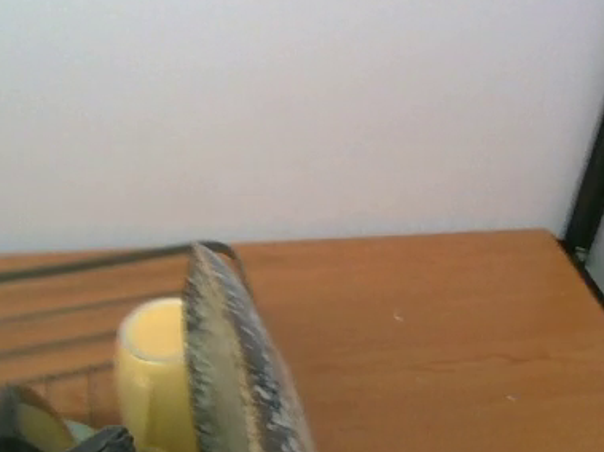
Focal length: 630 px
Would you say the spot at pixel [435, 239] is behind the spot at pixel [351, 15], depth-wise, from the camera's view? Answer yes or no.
Yes

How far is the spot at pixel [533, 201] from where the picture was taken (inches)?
27.4 inches

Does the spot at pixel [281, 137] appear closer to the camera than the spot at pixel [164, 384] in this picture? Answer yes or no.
No

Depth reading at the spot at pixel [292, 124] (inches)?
24.3 inches

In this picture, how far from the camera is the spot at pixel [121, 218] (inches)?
26.1 inches

